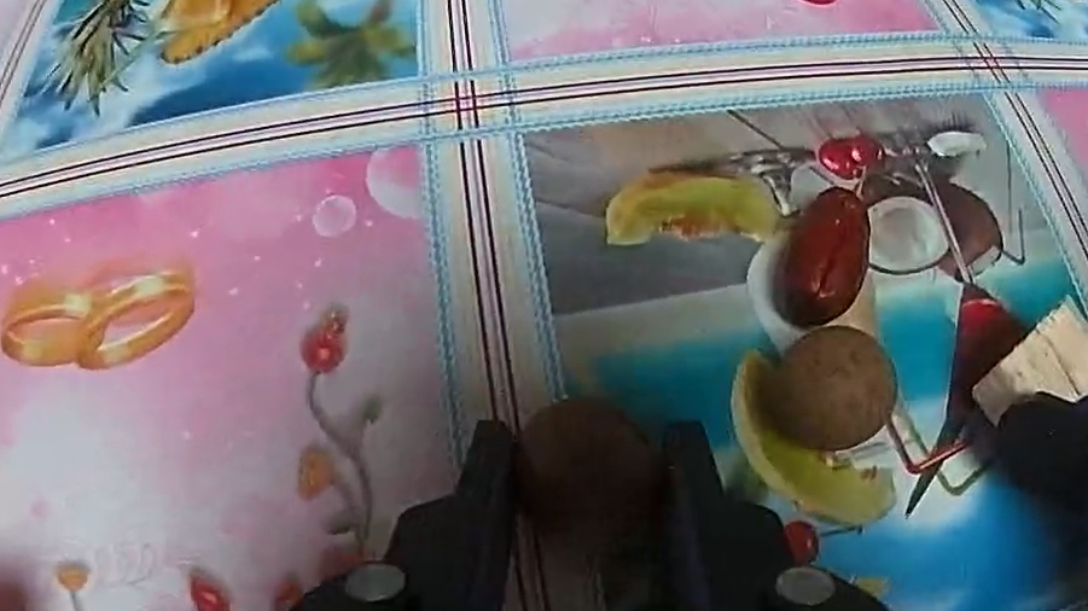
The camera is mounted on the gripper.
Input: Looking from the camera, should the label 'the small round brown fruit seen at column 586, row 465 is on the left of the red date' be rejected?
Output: No.
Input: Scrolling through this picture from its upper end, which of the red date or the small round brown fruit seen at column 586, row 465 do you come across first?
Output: The red date.
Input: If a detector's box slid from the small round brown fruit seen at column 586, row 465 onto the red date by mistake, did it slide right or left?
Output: Right.
